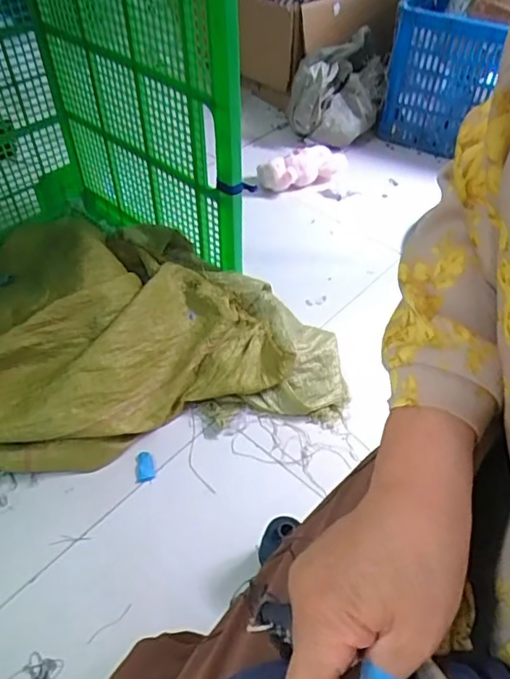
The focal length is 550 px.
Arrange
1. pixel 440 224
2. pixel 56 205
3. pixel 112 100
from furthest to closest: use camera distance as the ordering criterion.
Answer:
pixel 56 205 > pixel 112 100 > pixel 440 224

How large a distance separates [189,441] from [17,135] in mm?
792

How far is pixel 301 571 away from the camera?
0.259m

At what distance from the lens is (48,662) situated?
715 mm

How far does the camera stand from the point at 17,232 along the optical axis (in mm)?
1301

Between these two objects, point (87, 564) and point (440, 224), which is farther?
point (87, 564)

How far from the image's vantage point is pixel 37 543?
82.2 centimetres

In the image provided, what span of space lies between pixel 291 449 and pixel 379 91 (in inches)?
44.40

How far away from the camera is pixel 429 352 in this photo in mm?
296

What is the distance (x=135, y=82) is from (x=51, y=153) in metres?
0.398

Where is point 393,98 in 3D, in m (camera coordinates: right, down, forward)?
(0.390, -0.681, 1.540)

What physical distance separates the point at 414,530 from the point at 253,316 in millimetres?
844

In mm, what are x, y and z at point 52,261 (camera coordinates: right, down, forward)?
(-372, -143, 1002)

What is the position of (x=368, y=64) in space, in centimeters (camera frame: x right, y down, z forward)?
(31.5, -76.5, 151.6)

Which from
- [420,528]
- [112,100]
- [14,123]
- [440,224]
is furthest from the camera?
[14,123]

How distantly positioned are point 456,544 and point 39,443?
758 mm

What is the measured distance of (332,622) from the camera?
23.3 cm

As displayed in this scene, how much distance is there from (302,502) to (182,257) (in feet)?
1.828

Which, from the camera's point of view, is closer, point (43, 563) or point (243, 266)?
point (43, 563)

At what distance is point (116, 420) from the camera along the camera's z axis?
893 millimetres

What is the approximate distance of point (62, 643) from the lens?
0.730 m

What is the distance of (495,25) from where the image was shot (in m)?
1.315

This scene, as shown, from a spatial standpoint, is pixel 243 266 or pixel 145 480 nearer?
pixel 145 480
